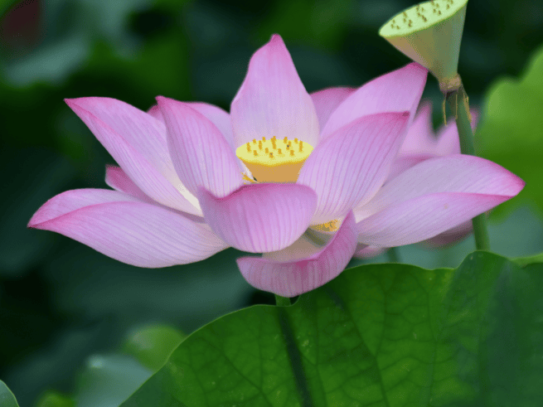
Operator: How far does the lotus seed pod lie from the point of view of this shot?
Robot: 51.7 centimetres
